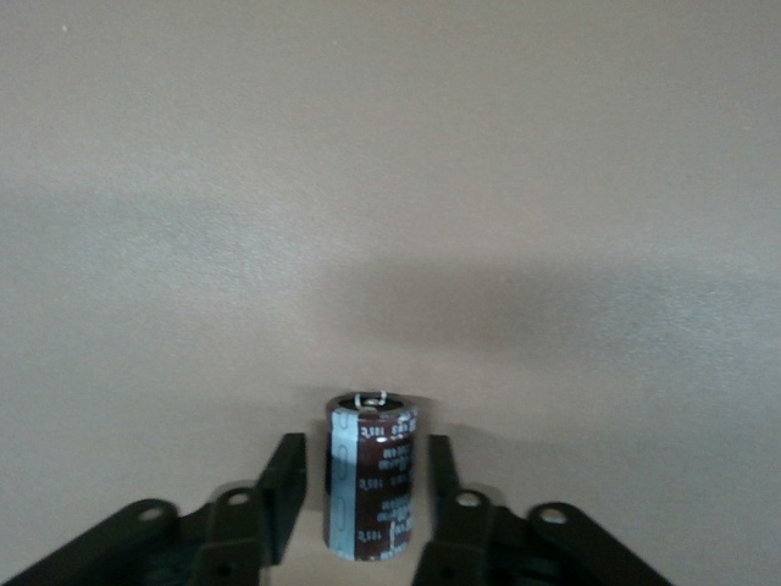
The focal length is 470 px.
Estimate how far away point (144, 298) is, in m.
0.174
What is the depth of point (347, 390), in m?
0.171
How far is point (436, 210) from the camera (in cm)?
16.8
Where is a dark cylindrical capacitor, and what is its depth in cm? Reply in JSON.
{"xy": [372, 426], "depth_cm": 14.4}
